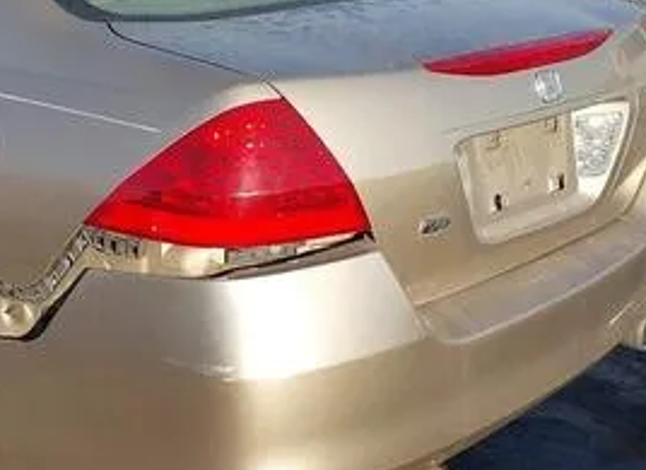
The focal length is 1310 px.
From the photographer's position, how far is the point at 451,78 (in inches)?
104

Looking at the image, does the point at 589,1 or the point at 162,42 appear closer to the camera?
the point at 162,42

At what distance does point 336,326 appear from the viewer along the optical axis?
2444mm

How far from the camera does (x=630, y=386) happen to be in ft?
13.2

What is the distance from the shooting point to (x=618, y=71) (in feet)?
10.1

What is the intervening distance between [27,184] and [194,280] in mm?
440

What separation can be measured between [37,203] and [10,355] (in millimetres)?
338

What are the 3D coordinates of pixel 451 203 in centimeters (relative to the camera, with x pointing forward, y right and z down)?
(264, 25, -6)

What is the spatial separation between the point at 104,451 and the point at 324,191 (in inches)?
26.8

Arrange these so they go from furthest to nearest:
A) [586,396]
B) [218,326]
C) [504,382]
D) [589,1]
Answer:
[586,396] → [589,1] → [504,382] → [218,326]

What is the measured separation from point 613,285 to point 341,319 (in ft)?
2.92

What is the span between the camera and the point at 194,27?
9.03ft

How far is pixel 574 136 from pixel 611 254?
1.01 feet

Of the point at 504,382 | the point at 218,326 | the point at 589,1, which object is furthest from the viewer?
the point at 589,1

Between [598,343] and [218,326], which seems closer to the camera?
[218,326]

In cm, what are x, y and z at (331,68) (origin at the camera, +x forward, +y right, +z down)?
(253, 2, -32)

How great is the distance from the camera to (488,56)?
274 centimetres

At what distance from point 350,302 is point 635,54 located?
1146mm

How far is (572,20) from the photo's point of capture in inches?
123

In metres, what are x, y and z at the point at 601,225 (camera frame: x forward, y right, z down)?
(3.17, 0.64, -0.03)

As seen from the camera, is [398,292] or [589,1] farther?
[589,1]

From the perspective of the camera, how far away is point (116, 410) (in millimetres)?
2523

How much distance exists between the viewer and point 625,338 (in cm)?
328
